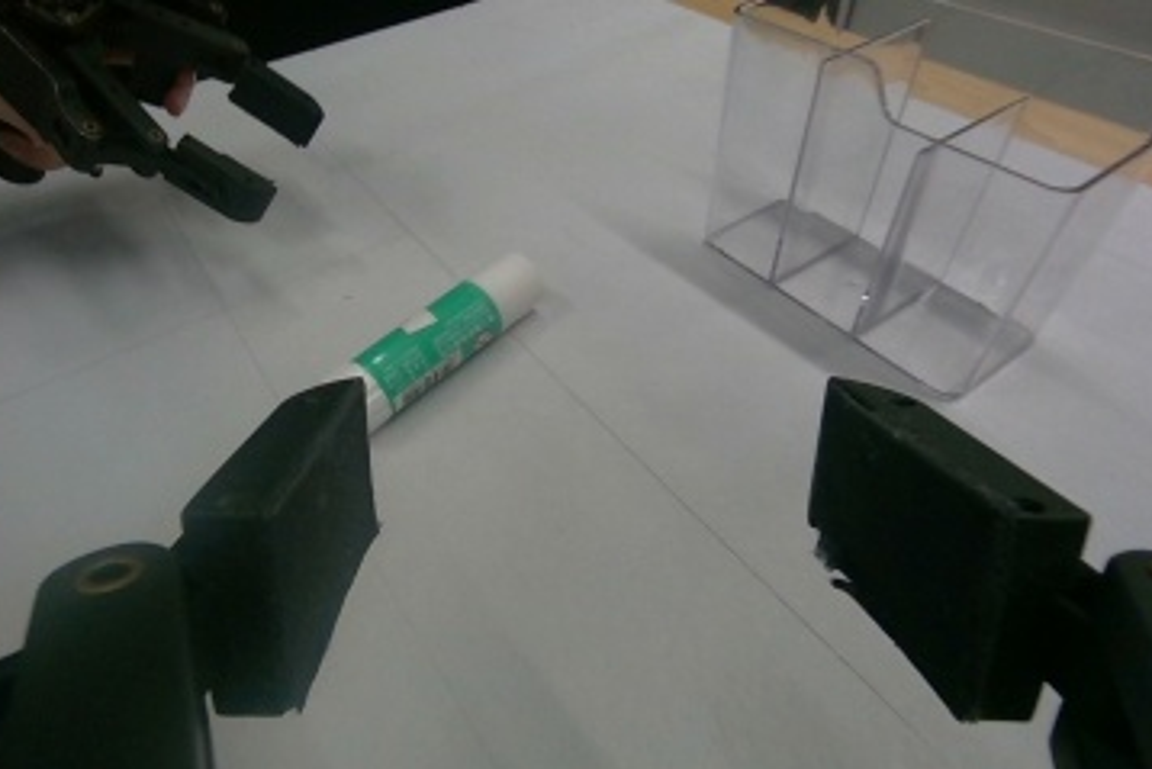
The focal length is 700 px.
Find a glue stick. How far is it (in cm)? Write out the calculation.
Pixel: (423, 349)
Opposite edges: (421, 310), (460, 361)
Size in pixels = √((460 − 421)² + (361 − 310)²) = 64 px
Real size ≈ 2.3 cm
Depth = focal length × real size / size in pixels = 700 × 2.3 / 64 = 25.2 cm
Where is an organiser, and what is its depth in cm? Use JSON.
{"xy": [963, 230], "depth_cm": 21.5}
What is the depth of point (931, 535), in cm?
7.8
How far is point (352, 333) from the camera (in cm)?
29.0
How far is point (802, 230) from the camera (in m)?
0.27
